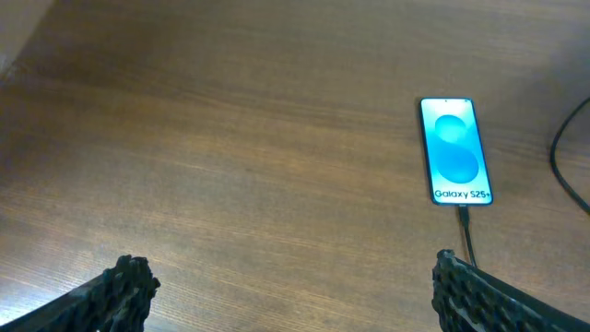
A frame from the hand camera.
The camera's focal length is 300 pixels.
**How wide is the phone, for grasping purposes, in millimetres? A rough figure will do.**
78 mm.

